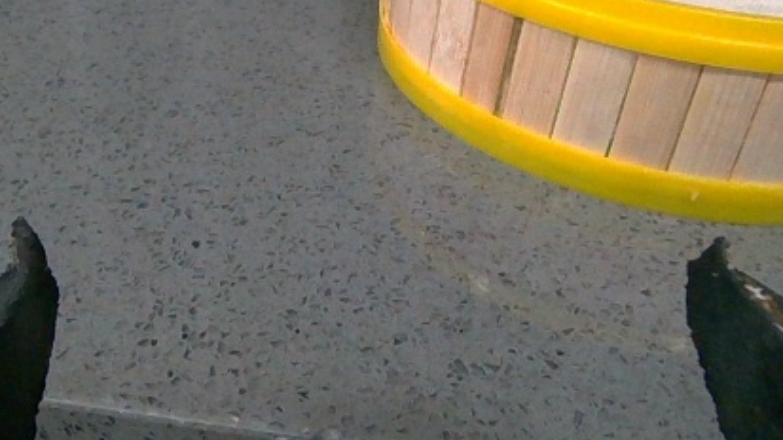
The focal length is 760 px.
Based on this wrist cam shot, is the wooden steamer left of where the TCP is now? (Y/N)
N
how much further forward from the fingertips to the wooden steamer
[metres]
about 0.119 m
